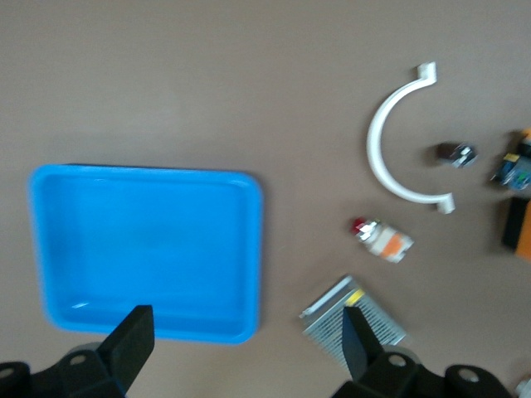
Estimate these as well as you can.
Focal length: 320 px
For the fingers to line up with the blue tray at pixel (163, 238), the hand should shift 15.0 cm left.
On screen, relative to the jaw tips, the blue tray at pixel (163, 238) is higher.
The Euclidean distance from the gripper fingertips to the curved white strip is 38.5 cm.
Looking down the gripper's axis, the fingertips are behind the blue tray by 32.4 cm.
